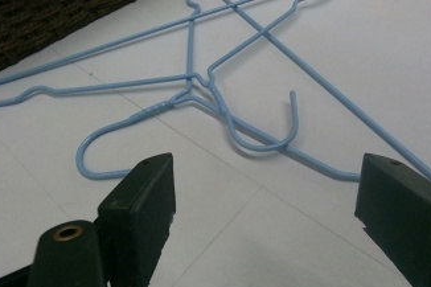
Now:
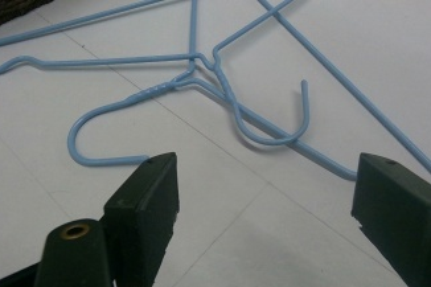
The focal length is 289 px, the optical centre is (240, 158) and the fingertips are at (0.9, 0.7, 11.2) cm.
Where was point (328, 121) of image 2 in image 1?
[317, 127]
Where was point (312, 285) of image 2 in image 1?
[305, 280]
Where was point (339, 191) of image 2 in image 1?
[330, 191]
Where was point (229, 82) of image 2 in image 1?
[222, 97]
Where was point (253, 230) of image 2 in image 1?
[248, 231]
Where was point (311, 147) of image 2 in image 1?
[301, 151]
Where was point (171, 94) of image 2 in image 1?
[170, 111]
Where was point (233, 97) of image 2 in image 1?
[226, 109]
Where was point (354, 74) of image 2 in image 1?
[342, 83]
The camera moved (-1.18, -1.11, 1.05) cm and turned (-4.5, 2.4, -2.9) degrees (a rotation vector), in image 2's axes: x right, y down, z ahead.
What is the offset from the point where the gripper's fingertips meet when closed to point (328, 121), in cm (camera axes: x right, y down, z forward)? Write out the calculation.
Same point in image 1: (317, 127)
Lens distortion: small
Corrected for the turn = (317, 127) rotated by (4.5, -2.4, 2.9) degrees = (307, 108)
Disparity in x = 307 - 328 = -21 px
Pixels from centre = 307 - 240 = 67 px
Depth = (focal length * move right - pixels from centre * move ahead) / disparity = (289 * (-1.18) - 67 * 1.05) / (-21) = (-341.02 - 70.35) / (-21) = -411.37 / (-21) = 19.6 cm
Right of the camera = (x - centre x) * depth / focal length = (328 - 240) * 19.6 / 289 = 6.0 cm
Down from the camera = (y - centre y) * depth / focal length = (121 - 158) * 19.6 / 289 = -2.5 cm
From the fingertips = (right, down, depth) - fingertips = (6.0, -2.5, 19.6) - (0.9, 0.7, 11.2) = (5.1, -3.2, 8.4) cm
Between the fingers? no
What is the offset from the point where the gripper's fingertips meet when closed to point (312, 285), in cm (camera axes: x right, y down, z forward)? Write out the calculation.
Same point in image 1: (305, 280)
Lens distortion: small
Corrected for the turn = (305, 280) rotated by (4.5, -2.4, 2.9) degrees = (285, 256)
Disparity in y = 256 - 285 = -29 px
Pixels from centre = 256 - 158 = 98 px
Depth = (focal length * move down - pixels from centre * move ahead) / disparity = (289 * (-1.11) - 98 * 1.05) / (-29) = (-320.79 - 102.9) / (-29) = -423.69 / (-29) = 14.6 cm
Right of the camera = (x - centre x) * depth / focal length = (312 - 240) * 14.6 / 289 = 3.6 cm
Down from the camera = (y - centre y) * depth / focal length = (285 - 158) * 14.6 / 289 = 6.4 cm
From the fingertips = (right, down, depth) - fingertips = (3.6, 6.4, 14.6) - (0.9, 0.7, 11.2) = (2.7, 5.7, 3.4) cm
Between the fingers? no
